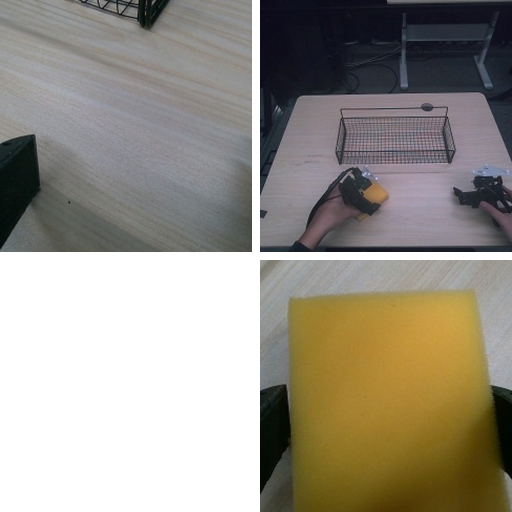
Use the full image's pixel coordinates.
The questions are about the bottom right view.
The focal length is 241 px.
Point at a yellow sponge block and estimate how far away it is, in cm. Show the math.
Pixel: (388, 404)
Edges: (290, 409), (492, 401)
Apparent size = √((492 - 290)² + (409 - 401)²) = 202 px
Actual size ≈ 6.4 cm
Depth = focal length × actual size / apparent size = 241 × 6.4 / 202 = 7.6 cm
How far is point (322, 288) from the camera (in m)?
0.12
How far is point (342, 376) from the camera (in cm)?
7.3
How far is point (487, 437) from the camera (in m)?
0.07
